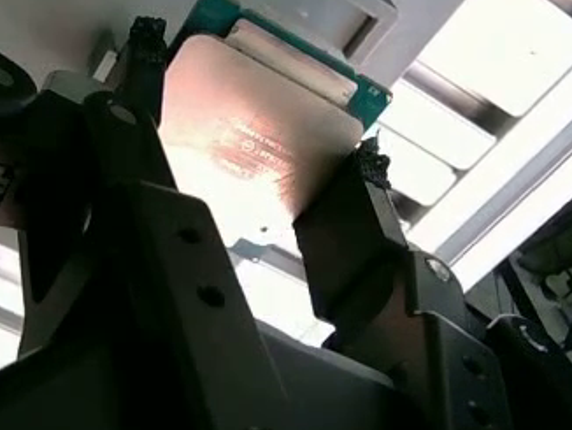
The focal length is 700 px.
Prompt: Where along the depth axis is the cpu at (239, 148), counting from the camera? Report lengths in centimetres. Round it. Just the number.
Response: 14

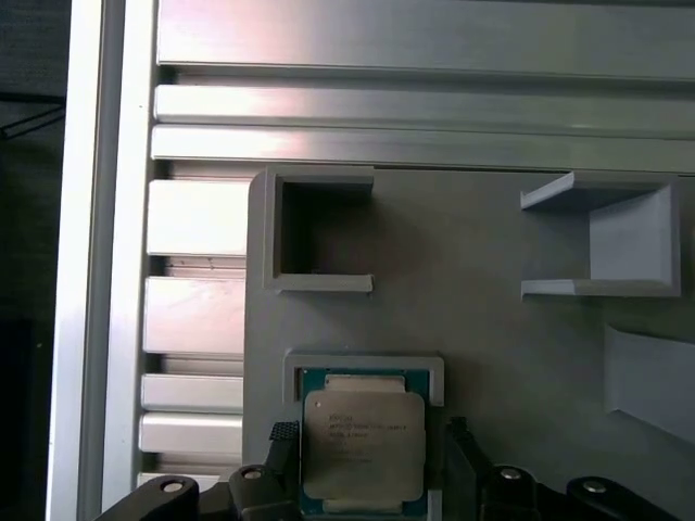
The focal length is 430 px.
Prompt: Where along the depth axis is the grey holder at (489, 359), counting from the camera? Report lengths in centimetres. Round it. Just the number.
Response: 17

